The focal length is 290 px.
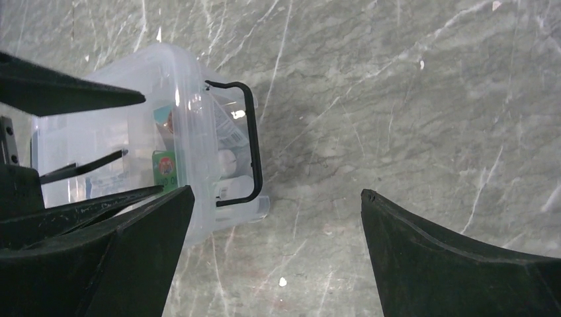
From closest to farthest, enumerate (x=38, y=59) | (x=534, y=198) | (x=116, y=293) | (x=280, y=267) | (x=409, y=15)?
(x=116, y=293) < (x=534, y=198) < (x=409, y=15) < (x=280, y=267) < (x=38, y=59)

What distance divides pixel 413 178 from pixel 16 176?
302mm

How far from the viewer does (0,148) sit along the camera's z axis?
18.4 cm

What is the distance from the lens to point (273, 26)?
0.343 metres

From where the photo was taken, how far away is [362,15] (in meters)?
0.298

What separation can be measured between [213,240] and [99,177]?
0.151 meters

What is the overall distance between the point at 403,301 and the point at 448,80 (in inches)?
9.10

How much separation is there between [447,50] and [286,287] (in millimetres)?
286

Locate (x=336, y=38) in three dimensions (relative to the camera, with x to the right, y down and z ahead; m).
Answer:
(0.055, -0.128, 0.308)

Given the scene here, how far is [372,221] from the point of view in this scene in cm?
12.6

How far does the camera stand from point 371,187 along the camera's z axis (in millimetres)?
282

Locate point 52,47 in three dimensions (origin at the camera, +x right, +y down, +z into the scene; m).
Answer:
(-0.455, -0.215, 0.554)

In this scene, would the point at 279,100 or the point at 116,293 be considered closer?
the point at 116,293

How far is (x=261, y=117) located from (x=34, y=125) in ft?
0.805

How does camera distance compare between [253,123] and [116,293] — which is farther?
[253,123]

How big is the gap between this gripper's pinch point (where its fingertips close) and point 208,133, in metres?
0.100

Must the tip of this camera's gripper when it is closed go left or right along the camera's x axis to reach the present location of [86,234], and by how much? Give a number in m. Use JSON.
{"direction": "left", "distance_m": 0.053}

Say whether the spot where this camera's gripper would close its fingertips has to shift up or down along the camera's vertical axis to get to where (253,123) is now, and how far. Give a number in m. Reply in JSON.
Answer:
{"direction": "up", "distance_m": 0.049}

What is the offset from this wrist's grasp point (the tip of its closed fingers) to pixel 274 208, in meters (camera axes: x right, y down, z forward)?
(-0.007, 0.039, 0.177)

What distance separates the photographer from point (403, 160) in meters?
0.271

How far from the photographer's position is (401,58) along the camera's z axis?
0.912 ft

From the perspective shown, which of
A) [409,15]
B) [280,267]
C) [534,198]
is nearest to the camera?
[534,198]

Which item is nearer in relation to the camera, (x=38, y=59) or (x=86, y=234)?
(x=86, y=234)

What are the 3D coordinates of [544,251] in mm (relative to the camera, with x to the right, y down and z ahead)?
(203, 74, 222)

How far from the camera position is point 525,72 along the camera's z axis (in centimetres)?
23.6

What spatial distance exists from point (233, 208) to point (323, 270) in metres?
0.119

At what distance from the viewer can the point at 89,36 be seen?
0.504 m
